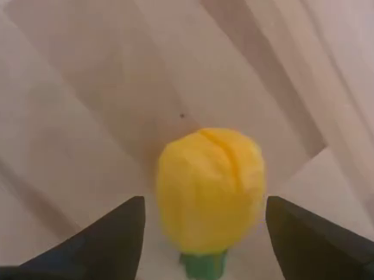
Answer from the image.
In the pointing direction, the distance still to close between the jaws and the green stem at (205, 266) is 1.8 centimeters.
